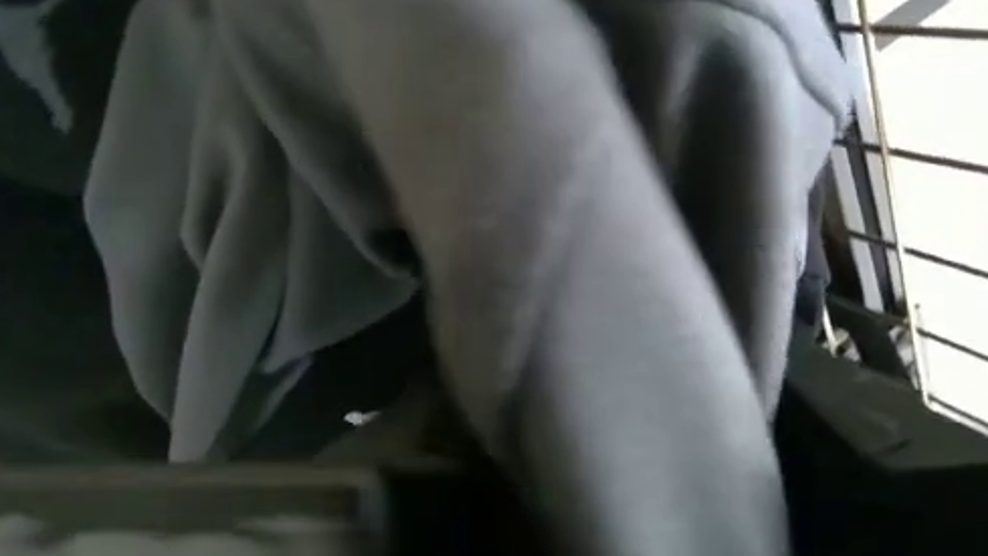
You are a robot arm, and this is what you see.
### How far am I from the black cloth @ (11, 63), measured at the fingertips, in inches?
Close to 5.1 in.

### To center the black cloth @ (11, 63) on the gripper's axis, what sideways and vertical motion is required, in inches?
Move the gripper 4.7 in left and 1.5 in up.

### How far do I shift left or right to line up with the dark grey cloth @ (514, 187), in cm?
Looks like 1.6 cm left.

